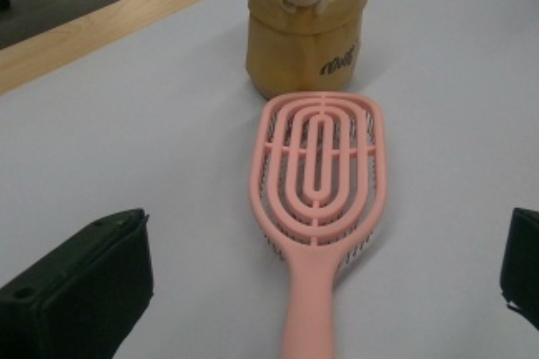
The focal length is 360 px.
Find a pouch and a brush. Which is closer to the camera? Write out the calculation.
Pouch: at (306, 45), depth ≈ 22.5 cm
Brush: at (313, 216), depth ≈ 18.5 cm
Depths: 18.5 < 22.5
Closer to the camera: brush
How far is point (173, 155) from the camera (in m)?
0.245
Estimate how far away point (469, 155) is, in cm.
24.7
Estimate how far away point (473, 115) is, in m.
0.267
